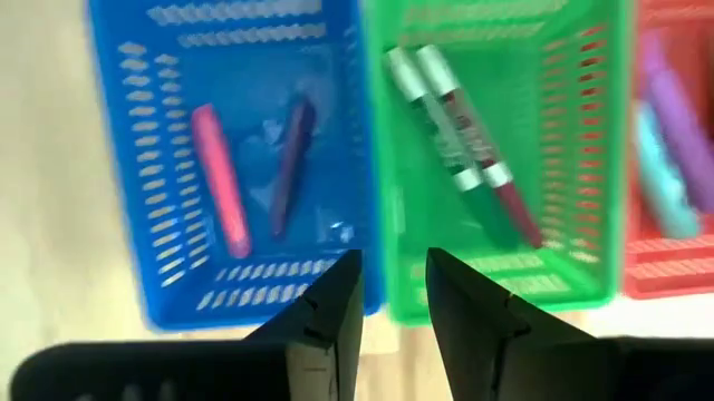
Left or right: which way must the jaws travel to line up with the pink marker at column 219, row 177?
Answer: left
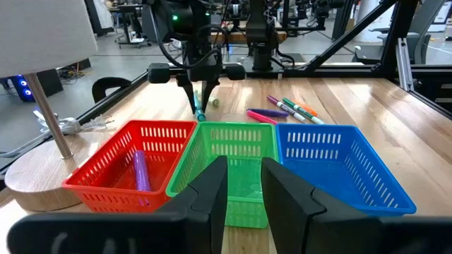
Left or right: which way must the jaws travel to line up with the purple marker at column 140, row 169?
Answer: left
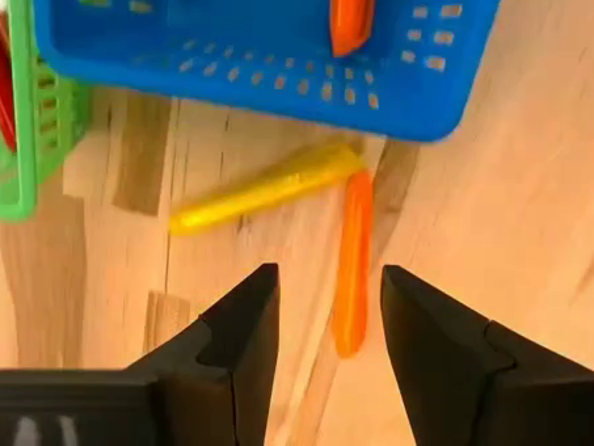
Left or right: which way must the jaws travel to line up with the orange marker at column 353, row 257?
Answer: right
